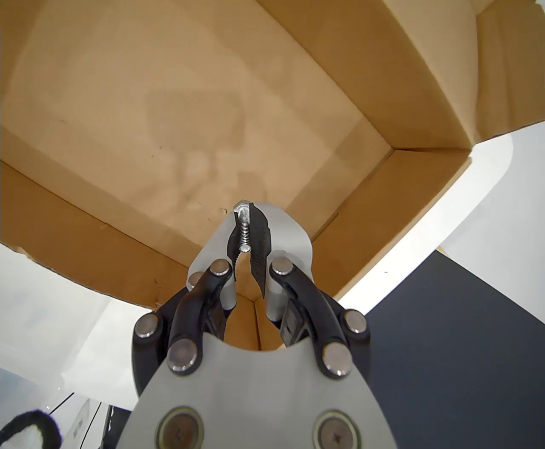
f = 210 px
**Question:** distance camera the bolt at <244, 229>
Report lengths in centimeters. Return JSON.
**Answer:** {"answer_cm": 12.6}

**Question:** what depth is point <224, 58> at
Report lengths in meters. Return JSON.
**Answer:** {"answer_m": 0.136}

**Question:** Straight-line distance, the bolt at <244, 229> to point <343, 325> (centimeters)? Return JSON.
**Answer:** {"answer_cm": 7.5}

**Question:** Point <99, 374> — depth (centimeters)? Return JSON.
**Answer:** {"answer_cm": 25.3}

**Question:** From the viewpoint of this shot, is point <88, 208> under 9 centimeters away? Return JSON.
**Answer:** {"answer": false}

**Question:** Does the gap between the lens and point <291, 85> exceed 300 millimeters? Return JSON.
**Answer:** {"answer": false}

